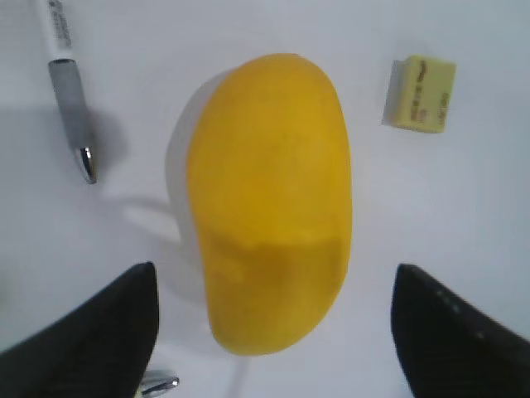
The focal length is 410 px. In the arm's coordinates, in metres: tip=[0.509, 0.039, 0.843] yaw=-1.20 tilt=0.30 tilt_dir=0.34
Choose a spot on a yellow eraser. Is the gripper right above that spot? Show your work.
Yellow eraser: at (421, 93)
Where the gripper would land: (272, 279)
Offset right in the image ≈ 0.067 m
Offset up in the image ≈ 0.071 m
Image right, in the arm's axes = (cos(yaw), sin(yaw)) = (cos(-1.20), sin(-1.20)) = (0.362, -0.932)
Image up, in the arm's axes = (-sin(yaw), cos(yaw)) = (0.932, 0.362)
Move = offset right * image right + offset up * image up = 0.067 * (0.362, -0.932) + 0.071 * (0.932, 0.362) = (0.090, -0.037) m
New position = tip + move = (0.509, 0.039) + (0.090, -0.037) = (0.599, 0.002) m
Length of the move = sqrt(0.090^2 + (-0.037)^2) = 0.097 m
Lined up (within 0.02 m)? 0.097 >= 0.02, so no
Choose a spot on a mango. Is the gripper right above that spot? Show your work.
Mango: at (269, 198)
Where the gripper would land: (272, 279)
Offset right in the image ≈ 0.000 m
Offset up in the image ≈ 0.029 m
Image right, in the arm's axes = (cos(yaw), sin(yaw)) = (cos(-1.20), sin(-1.20)) = (0.362, -0.932)
Image up, in the arm's axes = (-sin(yaw), cos(yaw)) = (0.932, 0.362)
Move = offset right * image right + offset up * image up = 0.000 * (0.362, -0.932) + 0.029 * (0.932, 0.362) = (0.027, 0.010) m
New position = tip + move = (0.509, 0.039) + (0.027, 0.010) = (0.536, 0.049) m
Length of the move = sqrt(0.027^2 + 0.010^2) = 0.029 m
Lined up (within 0.02 m)? 0.029 >= 0.02, so no
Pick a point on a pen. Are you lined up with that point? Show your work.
Pen: at (68, 90)
Where the gripper would land: (272, 279)
Offset right in the image ≈ -0.088 m
Offset up in the image ≈ 0.072 m
Image right, in the arm's axes = (cos(yaw), sin(yaw)) = (cos(-1.20), sin(-1.20)) = (0.362, -0.932)
Image up, in the arm's axes = (-sin(yaw), cos(yaw)) = (0.932, 0.362)
Move = offset right * image right + offset up * image up = -0.088 * (0.362, -0.932) + 0.072 * (0.932, 0.362) = (0.035, 0.108) m
New position = tip + move = (0.509, 0.039) + (0.035, 0.108) = (0.544, 0.147) m
Length of the move = sqrt(0.035^2 + 0.108^2) = 0.114 m
Lined up (within 0.02 m)? 0.114 >= 0.02, so no
